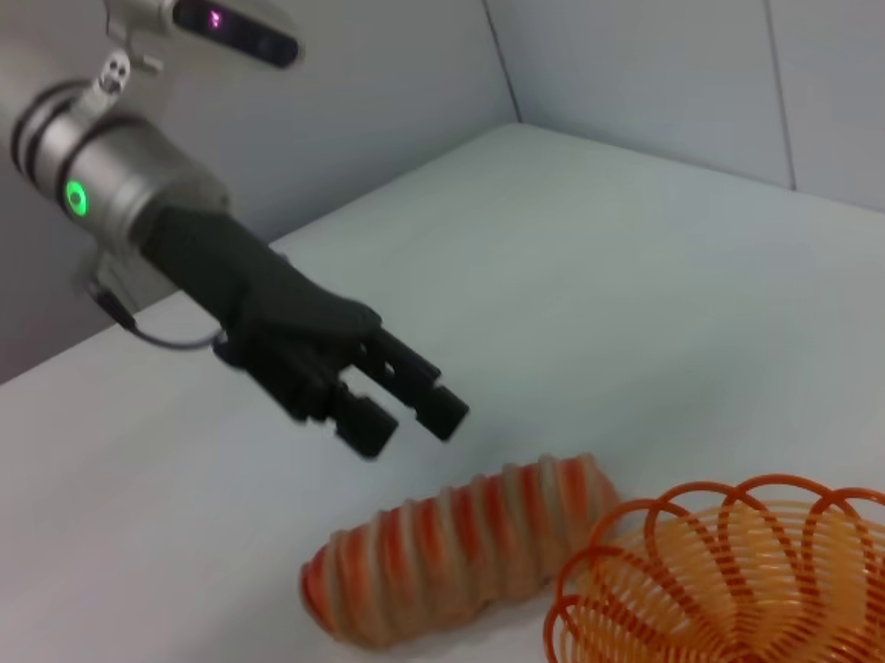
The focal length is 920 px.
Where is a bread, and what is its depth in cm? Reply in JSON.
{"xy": [457, 562], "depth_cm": 39.9}
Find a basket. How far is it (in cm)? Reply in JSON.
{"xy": [780, 608], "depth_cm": 34.7}
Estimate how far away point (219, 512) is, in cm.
53.3
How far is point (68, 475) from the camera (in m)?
0.629
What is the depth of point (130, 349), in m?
0.779
